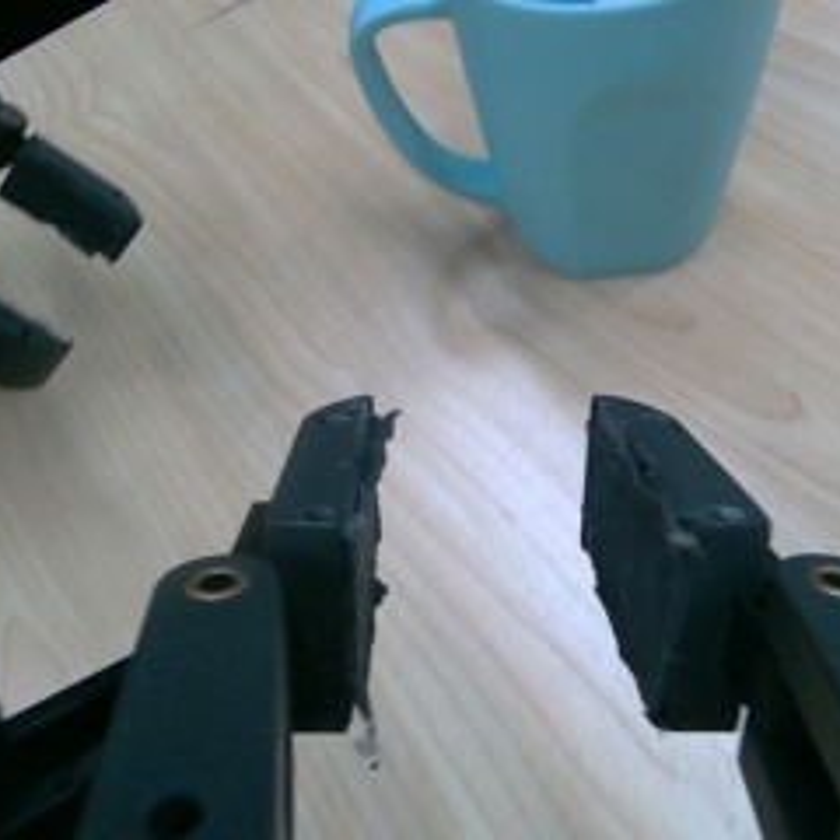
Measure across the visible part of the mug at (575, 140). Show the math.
Actual span ≈ 10.2 cm
Edges: (393, 140), (740, 140)
Apparent span = 740 - 393 = 347 px
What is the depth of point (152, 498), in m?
0.25
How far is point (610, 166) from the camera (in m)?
0.21
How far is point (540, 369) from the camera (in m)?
0.24
